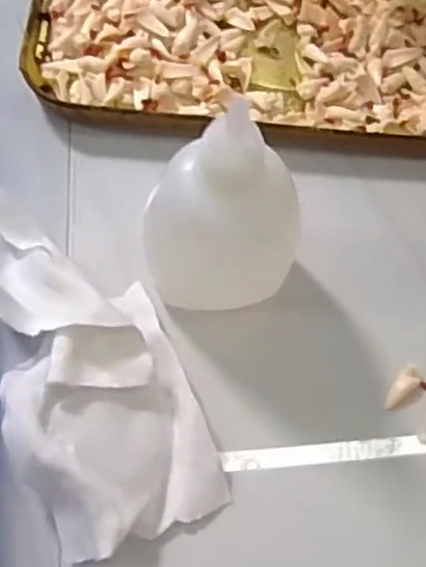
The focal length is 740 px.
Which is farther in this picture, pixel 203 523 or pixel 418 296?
pixel 418 296

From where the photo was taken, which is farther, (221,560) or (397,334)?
(397,334)

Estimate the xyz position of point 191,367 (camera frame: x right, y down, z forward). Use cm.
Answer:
(-0.6, 2.6, 23.6)

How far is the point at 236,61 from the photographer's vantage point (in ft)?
0.884

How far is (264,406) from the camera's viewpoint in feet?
0.766

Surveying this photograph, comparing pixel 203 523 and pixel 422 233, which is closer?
pixel 203 523

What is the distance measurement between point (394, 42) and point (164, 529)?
18.8 cm

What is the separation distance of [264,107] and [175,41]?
4.1 centimetres

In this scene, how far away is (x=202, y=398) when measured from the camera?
0.764ft

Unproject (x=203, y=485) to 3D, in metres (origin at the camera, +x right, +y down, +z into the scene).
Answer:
(-0.002, 0.057, 0.219)

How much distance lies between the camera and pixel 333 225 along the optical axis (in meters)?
0.251

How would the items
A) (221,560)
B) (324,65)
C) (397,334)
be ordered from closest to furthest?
(221,560) < (397,334) < (324,65)

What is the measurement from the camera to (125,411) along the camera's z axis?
22.1 centimetres

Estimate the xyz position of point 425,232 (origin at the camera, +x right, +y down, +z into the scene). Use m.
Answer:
(0.075, -0.018, 0.255)

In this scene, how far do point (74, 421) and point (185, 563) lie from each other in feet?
0.164

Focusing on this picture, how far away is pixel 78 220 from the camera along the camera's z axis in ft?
0.833

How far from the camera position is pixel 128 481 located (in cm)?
21.2

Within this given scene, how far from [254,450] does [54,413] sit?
59 millimetres

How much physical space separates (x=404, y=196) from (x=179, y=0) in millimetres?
112

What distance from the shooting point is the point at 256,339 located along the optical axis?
24.1 cm

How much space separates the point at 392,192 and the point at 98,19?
0.411ft

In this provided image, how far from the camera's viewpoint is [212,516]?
0.219m

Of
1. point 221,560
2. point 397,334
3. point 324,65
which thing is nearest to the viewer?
point 221,560
